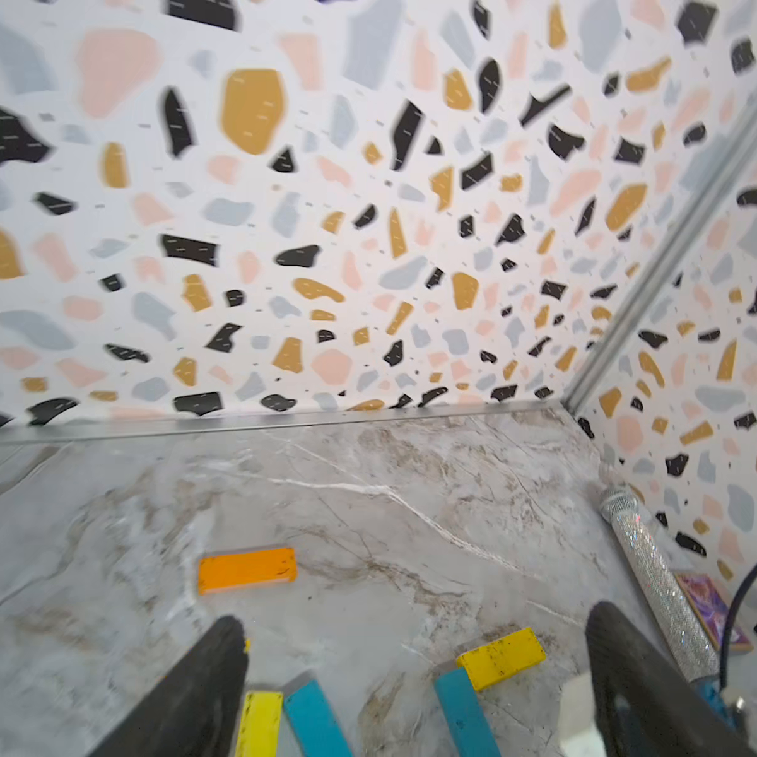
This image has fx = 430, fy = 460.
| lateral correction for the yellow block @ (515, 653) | right |
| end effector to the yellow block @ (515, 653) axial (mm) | 200 |
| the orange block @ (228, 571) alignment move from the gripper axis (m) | 0.158 left and 0.226 down |
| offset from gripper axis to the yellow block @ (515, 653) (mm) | 112 right and 309 down |
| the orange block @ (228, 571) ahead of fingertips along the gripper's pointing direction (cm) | 21.9 |
